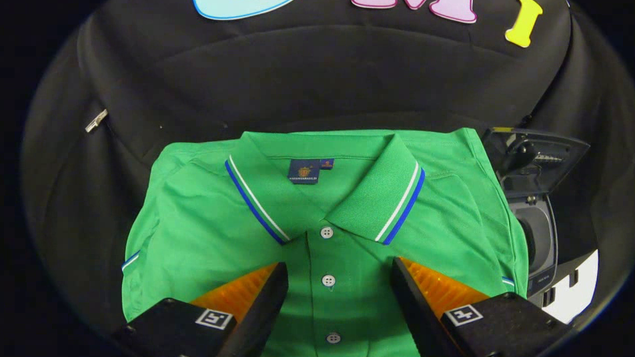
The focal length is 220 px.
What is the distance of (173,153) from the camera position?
0.964 feet

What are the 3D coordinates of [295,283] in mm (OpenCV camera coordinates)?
(-21, 103, 166)

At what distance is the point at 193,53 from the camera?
475 mm

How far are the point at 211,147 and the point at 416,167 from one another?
0.906ft

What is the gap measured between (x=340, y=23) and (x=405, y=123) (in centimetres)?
48.4

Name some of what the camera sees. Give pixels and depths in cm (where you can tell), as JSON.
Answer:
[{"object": "washing machine", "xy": [535, 229]}, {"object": "black cloth", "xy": [82, 229]}, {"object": "folded polo shirt", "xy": [335, 242], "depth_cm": 18.4}]

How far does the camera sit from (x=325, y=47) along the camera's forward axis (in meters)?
0.504

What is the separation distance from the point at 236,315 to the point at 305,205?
0.138m

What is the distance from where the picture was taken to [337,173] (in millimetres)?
231

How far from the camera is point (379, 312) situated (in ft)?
0.451

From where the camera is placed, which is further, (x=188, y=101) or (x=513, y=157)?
(x=188, y=101)

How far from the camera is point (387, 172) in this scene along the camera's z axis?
0.199 m

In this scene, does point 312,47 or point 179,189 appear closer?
point 179,189

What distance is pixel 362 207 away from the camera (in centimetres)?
19.0

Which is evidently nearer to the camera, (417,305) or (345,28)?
(417,305)

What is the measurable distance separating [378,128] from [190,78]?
71.1 centimetres

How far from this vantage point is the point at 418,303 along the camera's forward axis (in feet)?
0.282

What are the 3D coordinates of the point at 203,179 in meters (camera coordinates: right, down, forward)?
(-0.144, 0.001, 0.250)
